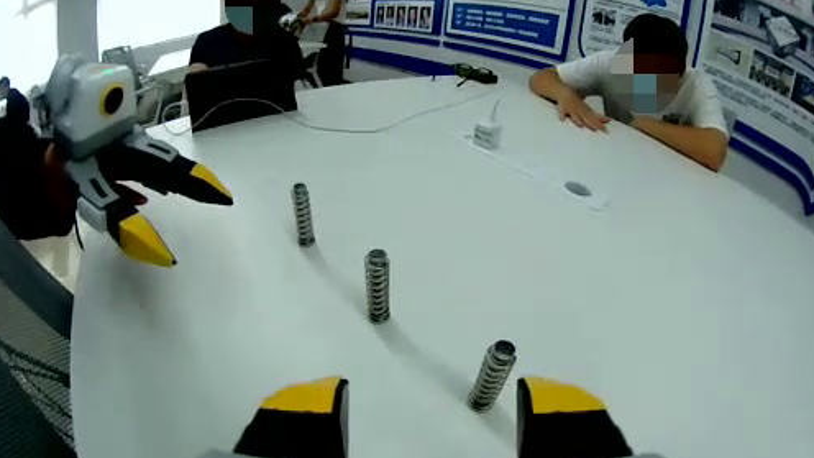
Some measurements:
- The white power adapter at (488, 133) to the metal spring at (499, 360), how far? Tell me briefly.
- 41.6 cm or so.
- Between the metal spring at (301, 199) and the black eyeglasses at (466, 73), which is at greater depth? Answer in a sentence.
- The black eyeglasses, it's more distant.
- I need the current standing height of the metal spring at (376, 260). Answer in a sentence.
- I'd say 5.7 cm.
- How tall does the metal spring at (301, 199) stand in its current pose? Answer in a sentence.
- I'd say 5.3 cm.
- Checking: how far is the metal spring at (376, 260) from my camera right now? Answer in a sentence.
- Its depth is about 20.6 cm.
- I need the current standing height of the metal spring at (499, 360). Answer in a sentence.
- It stands 5.8 cm high.
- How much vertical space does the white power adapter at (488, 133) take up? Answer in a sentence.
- Its top is 4.1 cm up.
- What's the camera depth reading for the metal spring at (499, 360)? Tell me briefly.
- Close to 15.4 cm.
